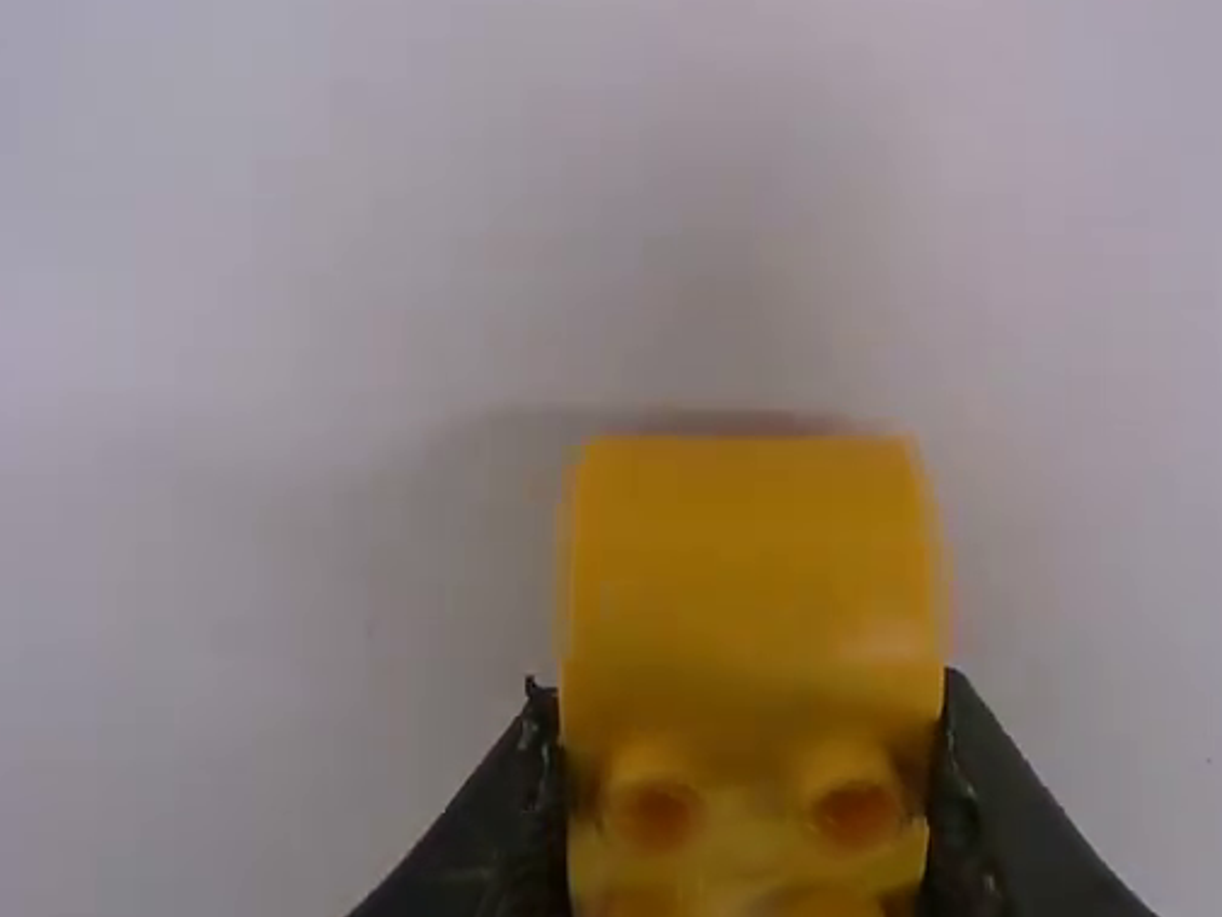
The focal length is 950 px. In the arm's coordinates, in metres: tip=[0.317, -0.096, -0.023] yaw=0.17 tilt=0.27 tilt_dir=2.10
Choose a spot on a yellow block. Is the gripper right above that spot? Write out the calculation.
Yellow block: at (751, 569)
Going straight down, the gripper lands at: (703, 739)
Offset right in the picture ≈ 0.005 m
Offset up in the picture ≈ 0.023 m
Picture right, in the arm's axes = (cos(yaw), sin(yaw)) = (cos(0.17), sin(0.17)) = (0.986, 0.169)
Picture up, in the arm's axes = (-sin(yaw), cos(yaw)) = (-0.169, 0.986)
Move = offset right × picture right + offset up × picture up = 0.005 × (0.986, 0.169) + 0.023 × (-0.169, 0.986) = (0.001, 0.024) m
Target = tip + move = (0.317, -0.096) + (0.001, 0.024) = (0.318, -0.072) m
Distance to move = √(0.001² + 0.024²) = 0.024 m
Lined up (within 0.02 m)? 0.024 ≥ 0.02, so no
